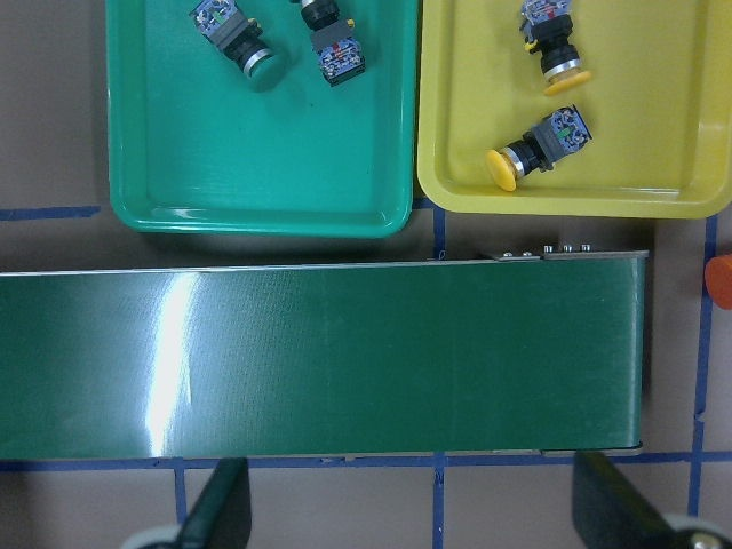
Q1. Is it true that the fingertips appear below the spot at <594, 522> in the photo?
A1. No.

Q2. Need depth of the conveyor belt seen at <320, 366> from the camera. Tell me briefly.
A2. That's 0.411 m.

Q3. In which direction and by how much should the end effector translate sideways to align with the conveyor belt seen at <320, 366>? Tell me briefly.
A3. It comes to 0.049 m to the left.

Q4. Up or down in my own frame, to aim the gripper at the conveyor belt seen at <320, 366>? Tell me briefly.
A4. Move down.

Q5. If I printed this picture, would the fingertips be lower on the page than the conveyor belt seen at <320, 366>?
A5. Yes.

